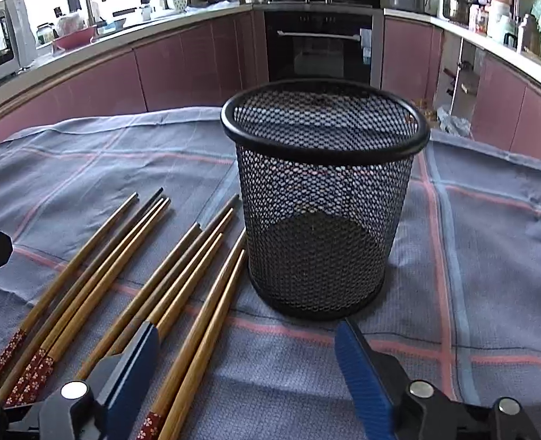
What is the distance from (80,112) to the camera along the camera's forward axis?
0.819m

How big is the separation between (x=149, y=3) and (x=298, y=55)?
45.02 inches

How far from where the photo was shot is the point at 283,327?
158 mm

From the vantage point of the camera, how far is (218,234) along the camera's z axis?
212 mm

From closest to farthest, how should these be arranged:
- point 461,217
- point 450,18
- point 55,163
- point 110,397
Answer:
point 110,397, point 461,217, point 55,163, point 450,18

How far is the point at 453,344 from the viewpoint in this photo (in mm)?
139

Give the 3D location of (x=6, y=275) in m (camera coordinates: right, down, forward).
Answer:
(-0.200, 0.038, 0.186)

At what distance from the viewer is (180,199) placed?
9.75 inches

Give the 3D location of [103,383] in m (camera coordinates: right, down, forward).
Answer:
(-0.045, 0.045, 0.073)

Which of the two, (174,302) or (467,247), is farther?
(467,247)

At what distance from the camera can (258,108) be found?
0.507 feet

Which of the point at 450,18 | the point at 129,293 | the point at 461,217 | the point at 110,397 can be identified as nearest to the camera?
the point at 110,397

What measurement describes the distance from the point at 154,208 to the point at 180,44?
1.367m

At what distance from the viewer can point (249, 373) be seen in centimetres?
13.8

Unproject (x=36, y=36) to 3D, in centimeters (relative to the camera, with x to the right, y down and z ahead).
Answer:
(-102.2, -86.5, 101.3)

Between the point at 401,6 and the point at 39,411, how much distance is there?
2543mm

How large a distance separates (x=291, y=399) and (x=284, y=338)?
0.108ft

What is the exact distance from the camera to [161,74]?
3.950ft

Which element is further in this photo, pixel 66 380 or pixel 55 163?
pixel 55 163

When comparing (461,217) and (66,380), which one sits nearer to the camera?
(66,380)

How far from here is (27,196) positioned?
0.271 m

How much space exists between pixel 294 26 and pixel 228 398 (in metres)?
2.388

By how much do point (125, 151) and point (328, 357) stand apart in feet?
0.947
